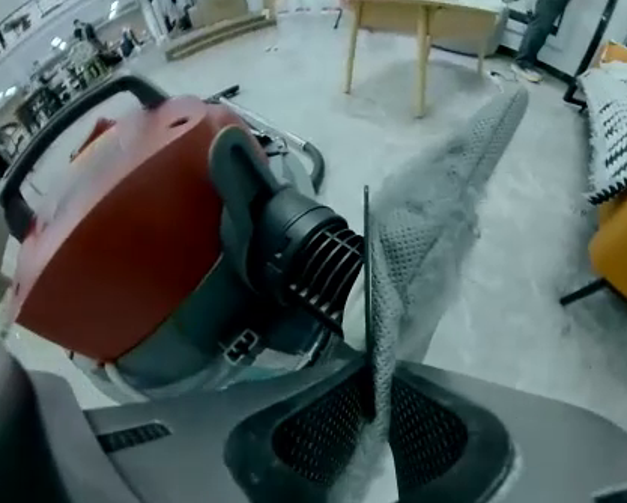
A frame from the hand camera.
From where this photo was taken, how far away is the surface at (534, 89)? 91.3 centimeters
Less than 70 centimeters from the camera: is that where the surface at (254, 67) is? nope
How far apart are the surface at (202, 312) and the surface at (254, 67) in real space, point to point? 210.4 centimeters
